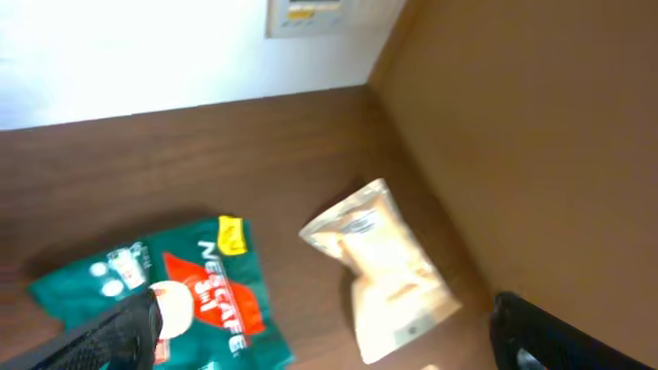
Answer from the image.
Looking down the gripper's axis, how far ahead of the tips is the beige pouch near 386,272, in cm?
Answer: 31.1 cm
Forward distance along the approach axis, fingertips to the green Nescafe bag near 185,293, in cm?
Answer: 19.4 cm
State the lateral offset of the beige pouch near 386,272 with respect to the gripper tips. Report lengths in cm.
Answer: right: 8.4 cm
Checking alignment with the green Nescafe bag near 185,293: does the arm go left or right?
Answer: left
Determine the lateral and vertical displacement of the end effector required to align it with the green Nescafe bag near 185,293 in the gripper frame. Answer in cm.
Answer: left: 14.7 cm, down: 17.6 cm
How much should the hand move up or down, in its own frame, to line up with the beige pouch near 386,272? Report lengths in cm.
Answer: down: 24.3 cm
